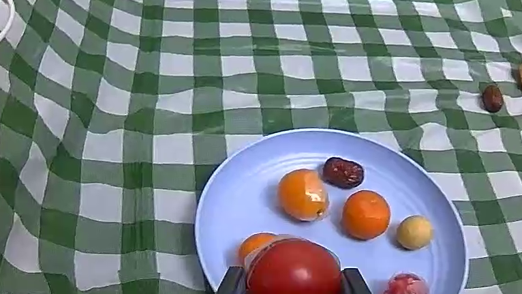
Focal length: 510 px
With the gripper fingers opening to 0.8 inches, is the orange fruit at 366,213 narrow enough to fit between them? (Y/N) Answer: N
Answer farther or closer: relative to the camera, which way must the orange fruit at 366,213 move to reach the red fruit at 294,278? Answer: closer
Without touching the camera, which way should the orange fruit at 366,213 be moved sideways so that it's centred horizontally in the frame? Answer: left
